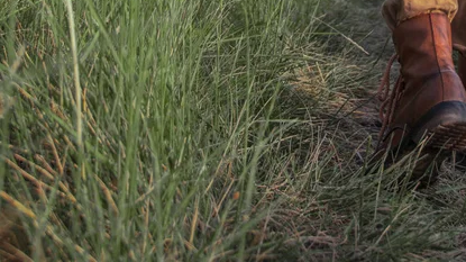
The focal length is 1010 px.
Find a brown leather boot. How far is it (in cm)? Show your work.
Location: (426, 92)
Edges: (417, 170), (422, 15)
Apparent span = sqrt((422 - 417)^2 + (170 - 15)^2) = 155 px
Real span ≈ 23.5 cm
Depth = focal length * real span / apparent span = 1010 * 23.5 / 155 = 153.1 cm
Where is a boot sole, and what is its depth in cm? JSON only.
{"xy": [447, 127], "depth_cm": 146.1}
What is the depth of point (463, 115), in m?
1.466
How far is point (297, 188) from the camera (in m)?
1.424
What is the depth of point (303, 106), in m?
1.786
